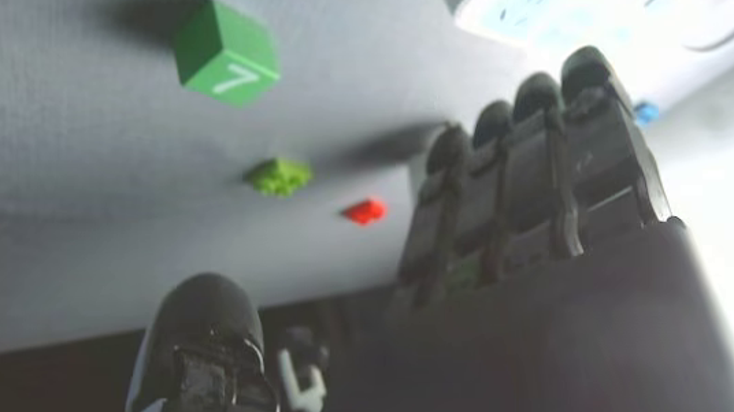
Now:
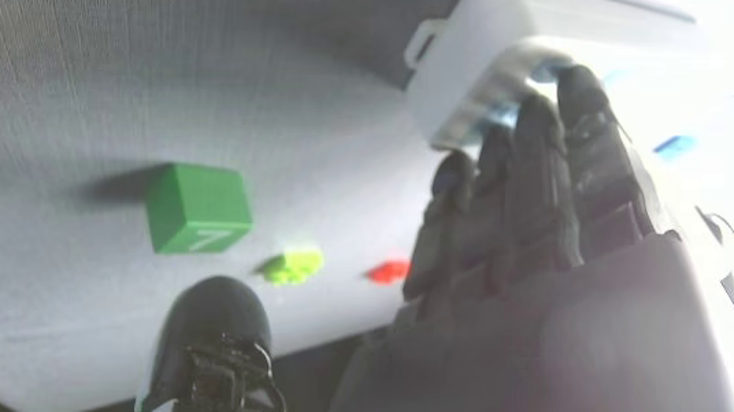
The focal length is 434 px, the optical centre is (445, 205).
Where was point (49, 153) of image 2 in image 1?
out of view
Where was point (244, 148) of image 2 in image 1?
out of view
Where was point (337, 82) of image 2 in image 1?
out of view
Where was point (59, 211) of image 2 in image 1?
[83, 35]
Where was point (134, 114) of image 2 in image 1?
out of view
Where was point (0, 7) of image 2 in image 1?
out of view
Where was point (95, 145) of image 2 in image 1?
out of view
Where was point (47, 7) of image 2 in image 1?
out of view
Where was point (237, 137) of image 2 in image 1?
out of view
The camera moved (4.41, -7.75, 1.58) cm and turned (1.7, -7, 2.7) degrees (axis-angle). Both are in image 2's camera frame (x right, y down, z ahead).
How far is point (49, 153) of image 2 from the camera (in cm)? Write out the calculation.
Match in image 1: out of view, so can't triangulate
Depth by eye ≈ 18.9 cm
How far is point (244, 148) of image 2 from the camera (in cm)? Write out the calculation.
Match in image 1: out of view, so can't triangulate
Depth by eye ≈ 25.1 cm
